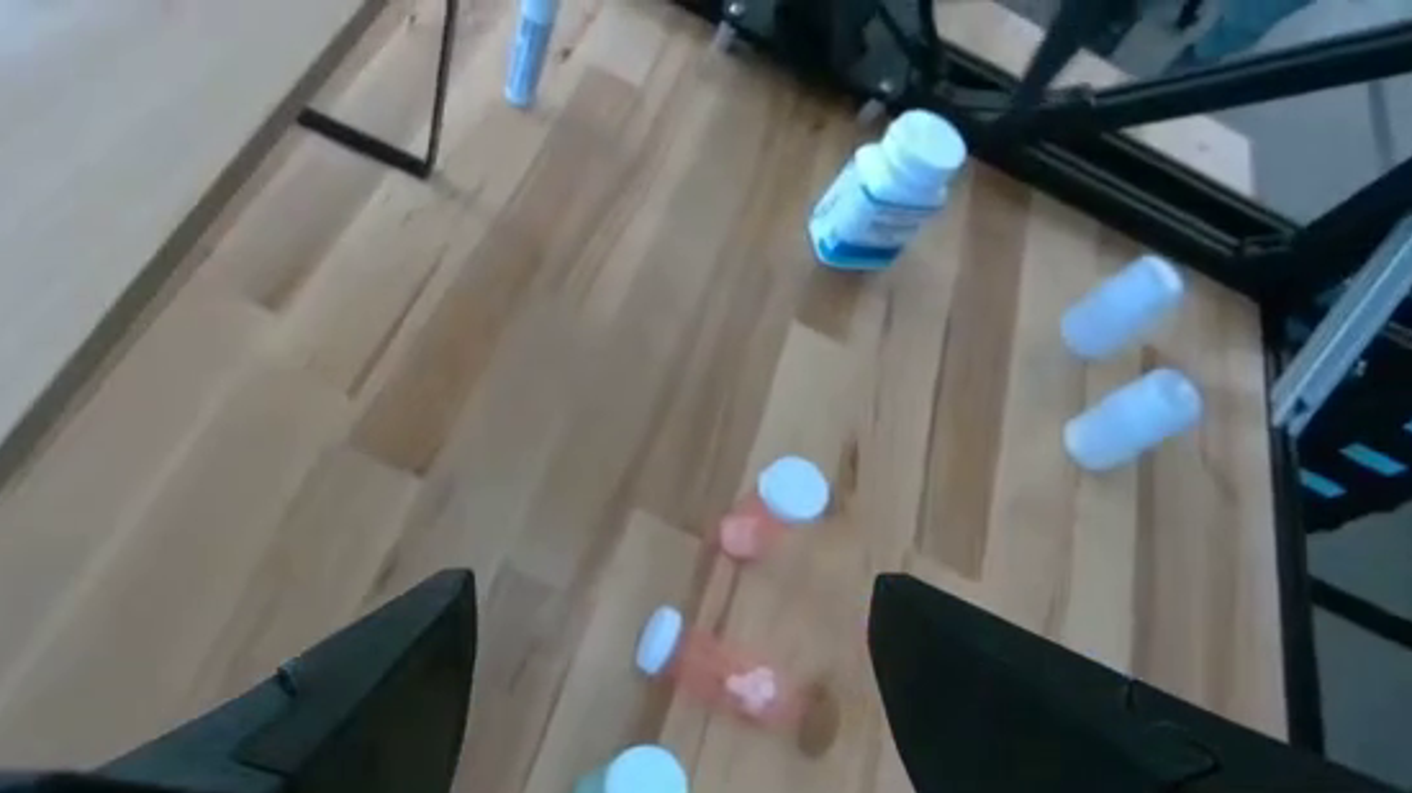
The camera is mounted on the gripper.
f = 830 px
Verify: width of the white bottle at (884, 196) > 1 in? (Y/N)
Y

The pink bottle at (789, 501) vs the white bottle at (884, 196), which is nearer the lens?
the pink bottle

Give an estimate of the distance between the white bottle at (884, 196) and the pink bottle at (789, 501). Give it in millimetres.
193 mm

